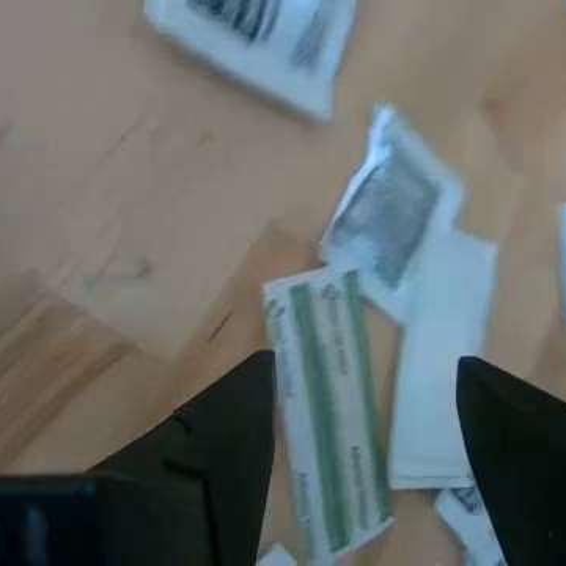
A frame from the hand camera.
The distance separating the green-striped strip at 326,404 from the fingertips is 4.6 cm.
The arm's lateral step to align the jaws with the plain white strip at 437,362 is 2.9 cm right.
For the fingertips to be even with the plain white strip at 437,362, the arm must advance 6.3 cm.
